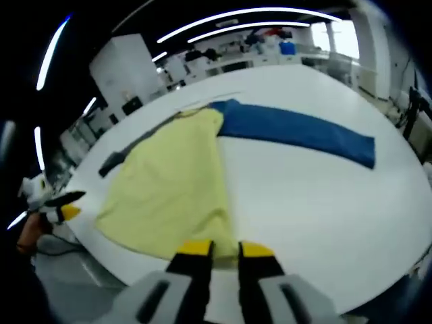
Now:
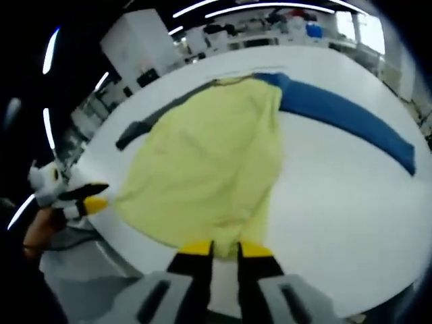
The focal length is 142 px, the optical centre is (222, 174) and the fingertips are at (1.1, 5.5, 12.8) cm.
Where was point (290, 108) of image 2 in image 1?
[228, 132]
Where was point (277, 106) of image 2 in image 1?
[215, 133]
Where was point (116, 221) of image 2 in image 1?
[98, 236]
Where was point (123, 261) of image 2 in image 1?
[106, 273]
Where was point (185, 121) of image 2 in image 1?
[149, 152]
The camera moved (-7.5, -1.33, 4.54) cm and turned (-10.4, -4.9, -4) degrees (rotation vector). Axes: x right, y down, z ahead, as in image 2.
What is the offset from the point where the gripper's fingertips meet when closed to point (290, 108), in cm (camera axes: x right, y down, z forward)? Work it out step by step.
Same point in image 1: (228, 132)
Lens distortion: too large to triangulate
Depth by eye ≈ 20.2 cm
Right of the camera ≈ 11.6 cm
Down from the camera ≈ -11.3 cm
From the fingertips = (right, down, depth) - fingertips = (11.6, -11.3, 20.2) - (1.1, 5.5, 12.8) = (10.5, -16.8, 7.4) cm
Between the fingers? no
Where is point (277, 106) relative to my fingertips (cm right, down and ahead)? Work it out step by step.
Same point in image 1: (215, 133)
Lens distortion: too large to triangulate
Depth by eye ≈ 20.1 cm
Right of the camera ≈ 9.0 cm
Down from the camera ≈ -11.2 cm
From the fingertips = (right, down, depth) - fingertips = (9.0, -11.2, 20.1) - (1.1, 5.5, 12.8) = (7.9, -16.7, 7.3) cm
Between the fingers? no
